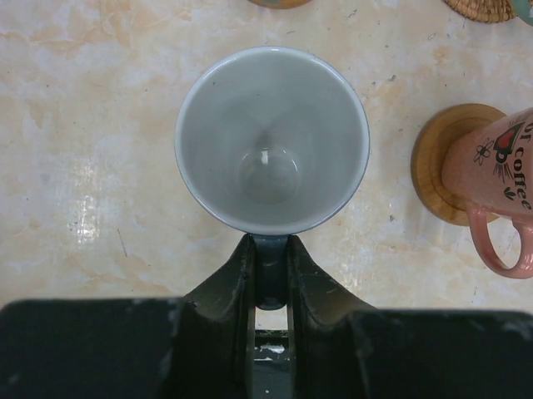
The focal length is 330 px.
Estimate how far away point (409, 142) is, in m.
0.238
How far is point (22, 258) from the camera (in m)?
0.215
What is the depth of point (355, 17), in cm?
22.9
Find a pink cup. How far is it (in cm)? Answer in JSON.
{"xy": [499, 195], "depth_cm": 17.3}
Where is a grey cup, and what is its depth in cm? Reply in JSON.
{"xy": [272, 137], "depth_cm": 15.5}
